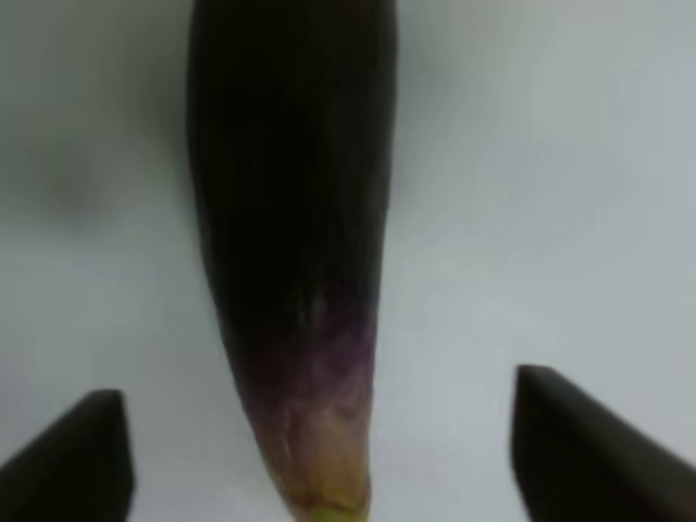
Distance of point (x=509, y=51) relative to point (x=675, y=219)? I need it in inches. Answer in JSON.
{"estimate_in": 2.7}
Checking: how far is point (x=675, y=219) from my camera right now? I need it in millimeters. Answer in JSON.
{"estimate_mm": 189}
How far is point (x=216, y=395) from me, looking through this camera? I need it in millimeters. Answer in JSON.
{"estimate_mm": 189}
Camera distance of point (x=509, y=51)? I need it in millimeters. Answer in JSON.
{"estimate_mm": 170}
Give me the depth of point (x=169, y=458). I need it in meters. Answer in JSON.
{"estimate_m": 0.193}
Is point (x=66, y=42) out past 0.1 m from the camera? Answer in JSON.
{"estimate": true}
